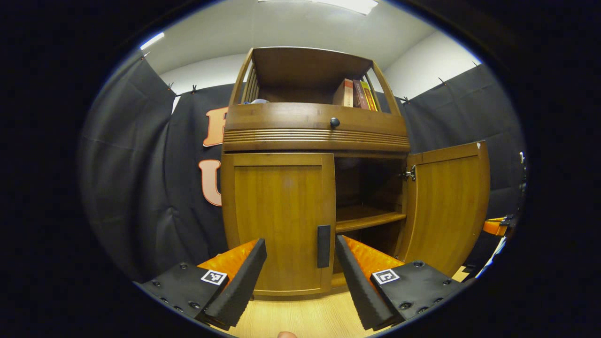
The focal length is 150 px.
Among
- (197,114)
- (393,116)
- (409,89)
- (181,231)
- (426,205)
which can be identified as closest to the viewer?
(426,205)

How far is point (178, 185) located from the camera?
702 millimetres

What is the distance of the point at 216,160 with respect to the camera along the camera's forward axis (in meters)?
0.789

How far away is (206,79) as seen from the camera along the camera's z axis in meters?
1.377

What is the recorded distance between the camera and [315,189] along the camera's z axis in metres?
0.350

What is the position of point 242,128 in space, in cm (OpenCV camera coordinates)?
(-14.0, -11.6, 34.0)

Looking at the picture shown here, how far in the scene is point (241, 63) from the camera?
1.470 metres

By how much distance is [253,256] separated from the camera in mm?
106

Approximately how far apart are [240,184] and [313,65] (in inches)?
28.66

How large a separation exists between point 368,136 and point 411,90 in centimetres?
184.7

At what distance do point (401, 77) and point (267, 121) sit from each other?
228.8 cm

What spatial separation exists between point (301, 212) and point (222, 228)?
2.387 feet

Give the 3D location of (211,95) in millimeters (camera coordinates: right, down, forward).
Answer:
(-669, -647, 859)

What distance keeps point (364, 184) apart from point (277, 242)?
53.3 cm

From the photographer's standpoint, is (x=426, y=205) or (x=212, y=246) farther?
(x=212, y=246)

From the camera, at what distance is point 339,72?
0.635 metres

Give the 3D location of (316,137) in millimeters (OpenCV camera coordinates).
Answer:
(40, -90, 353)

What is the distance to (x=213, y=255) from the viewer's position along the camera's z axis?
30.75 inches

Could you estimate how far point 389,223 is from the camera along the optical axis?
46.4 centimetres

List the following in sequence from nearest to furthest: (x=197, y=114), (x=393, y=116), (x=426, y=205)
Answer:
(x=426, y=205), (x=393, y=116), (x=197, y=114)

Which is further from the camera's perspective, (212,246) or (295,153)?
(212,246)

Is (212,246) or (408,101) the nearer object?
(212,246)

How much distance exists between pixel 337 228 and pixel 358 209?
258 millimetres
